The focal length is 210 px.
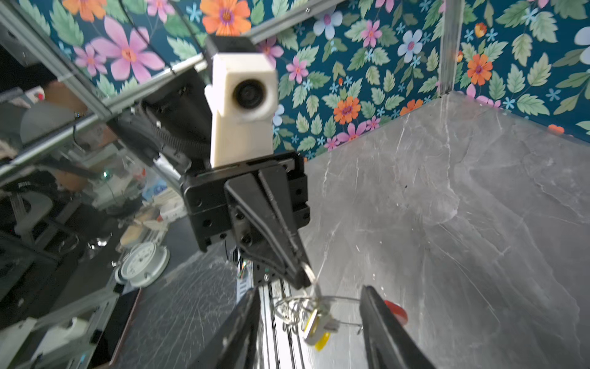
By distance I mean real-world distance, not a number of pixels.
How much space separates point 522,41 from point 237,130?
2.438ft

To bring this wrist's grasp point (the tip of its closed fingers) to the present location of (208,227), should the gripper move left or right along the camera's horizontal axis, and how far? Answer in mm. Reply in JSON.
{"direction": "left", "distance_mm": 78}

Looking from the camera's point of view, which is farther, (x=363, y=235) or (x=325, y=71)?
(x=325, y=71)

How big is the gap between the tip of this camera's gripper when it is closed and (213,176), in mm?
102

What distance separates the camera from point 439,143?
0.593 meters

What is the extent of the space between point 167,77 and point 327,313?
659mm

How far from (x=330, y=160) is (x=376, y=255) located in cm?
35.0

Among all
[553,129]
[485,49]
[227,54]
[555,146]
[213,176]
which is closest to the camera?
[227,54]

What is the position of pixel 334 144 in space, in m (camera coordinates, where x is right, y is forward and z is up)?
(0.101, 0.823, 0.124)

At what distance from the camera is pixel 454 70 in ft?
2.412

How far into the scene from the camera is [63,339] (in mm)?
551

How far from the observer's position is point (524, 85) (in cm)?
54.5

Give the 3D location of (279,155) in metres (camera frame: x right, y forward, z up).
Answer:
(-0.027, 0.188, 0.019)

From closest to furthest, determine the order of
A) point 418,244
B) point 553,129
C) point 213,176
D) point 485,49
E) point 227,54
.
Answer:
1. point 227,54
2. point 213,176
3. point 418,244
4. point 553,129
5. point 485,49

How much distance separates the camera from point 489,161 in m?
0.503

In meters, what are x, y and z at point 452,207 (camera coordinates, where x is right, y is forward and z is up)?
(0.314, 0.457, -0.060)

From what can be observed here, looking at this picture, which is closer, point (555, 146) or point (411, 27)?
point (555, 146)

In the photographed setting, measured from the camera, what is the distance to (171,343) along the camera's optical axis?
0.457 metres

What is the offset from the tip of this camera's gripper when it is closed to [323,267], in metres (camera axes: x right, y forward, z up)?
(0.032, 0.370, -0.137)

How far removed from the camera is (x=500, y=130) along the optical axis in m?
0.555

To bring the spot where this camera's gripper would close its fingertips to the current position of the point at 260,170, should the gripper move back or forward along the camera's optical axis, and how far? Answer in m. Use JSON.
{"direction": "forward", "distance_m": 0.063}

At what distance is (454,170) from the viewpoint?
51.8cm

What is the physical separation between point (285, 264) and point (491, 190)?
1.732 feet

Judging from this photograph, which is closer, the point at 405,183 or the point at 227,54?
the point at 227,54

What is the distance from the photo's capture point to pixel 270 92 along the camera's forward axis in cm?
12.8

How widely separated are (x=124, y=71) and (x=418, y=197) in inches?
31.37

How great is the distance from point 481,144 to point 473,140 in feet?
0.087
